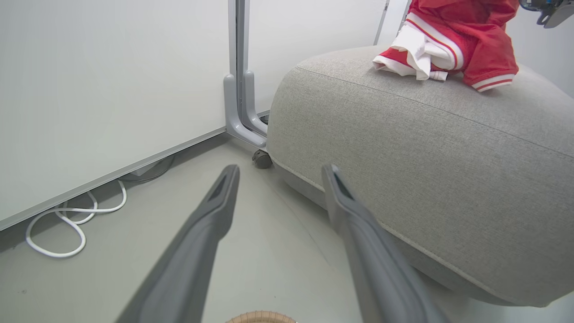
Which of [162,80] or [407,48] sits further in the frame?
[162,80]

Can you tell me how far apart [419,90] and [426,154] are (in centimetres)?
9.7

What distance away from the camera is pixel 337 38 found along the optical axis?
100.2 cm

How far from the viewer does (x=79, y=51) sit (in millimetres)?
352

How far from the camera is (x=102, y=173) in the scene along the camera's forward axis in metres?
0.47

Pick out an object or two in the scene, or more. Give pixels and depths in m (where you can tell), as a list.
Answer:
- white cable (67, 233)
- grey metal post (237, 67): 0.660 m

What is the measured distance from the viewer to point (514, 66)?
27.5 centimetres

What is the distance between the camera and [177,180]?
596 millimetres

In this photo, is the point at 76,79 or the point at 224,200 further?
the point at 76,79

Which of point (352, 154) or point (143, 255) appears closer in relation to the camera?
point (352, 154)

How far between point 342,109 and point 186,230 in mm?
334

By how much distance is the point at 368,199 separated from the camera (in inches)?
15.20

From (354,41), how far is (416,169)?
1.06 meters

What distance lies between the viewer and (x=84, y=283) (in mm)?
366

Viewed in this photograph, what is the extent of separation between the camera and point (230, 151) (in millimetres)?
726

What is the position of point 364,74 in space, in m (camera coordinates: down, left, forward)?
(-0.136, -0.132, 0.365)

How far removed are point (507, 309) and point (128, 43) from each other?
2.942 ft

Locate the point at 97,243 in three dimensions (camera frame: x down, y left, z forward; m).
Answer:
(0.181, 0.388, 0.428)
